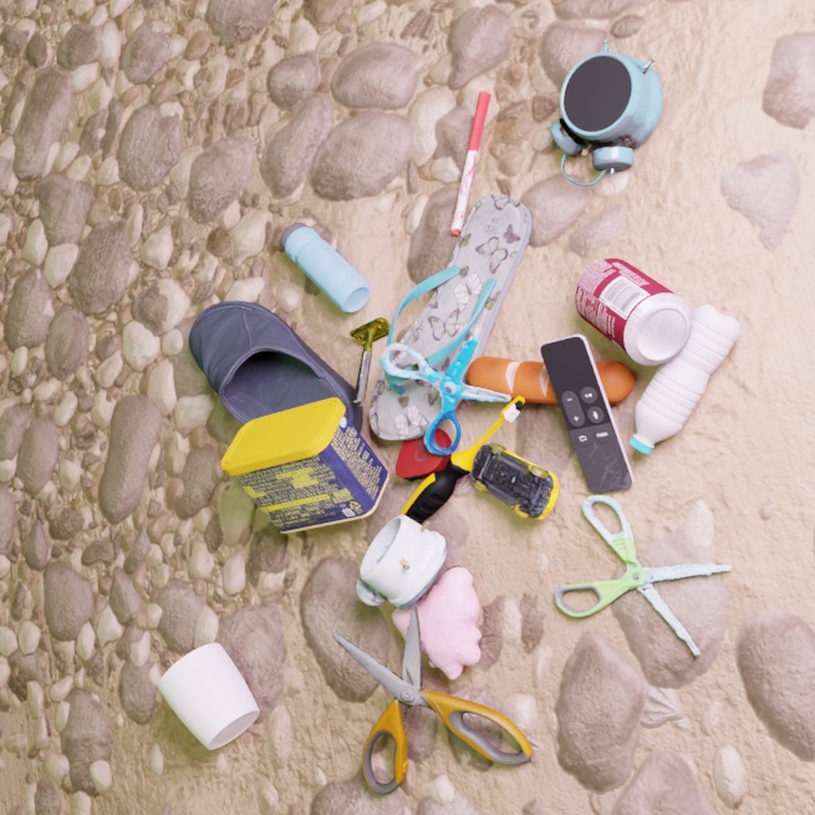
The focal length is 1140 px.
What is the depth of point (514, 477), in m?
1.058
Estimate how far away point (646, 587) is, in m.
0.997
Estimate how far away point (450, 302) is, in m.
1.078
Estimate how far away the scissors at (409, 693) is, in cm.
109.7
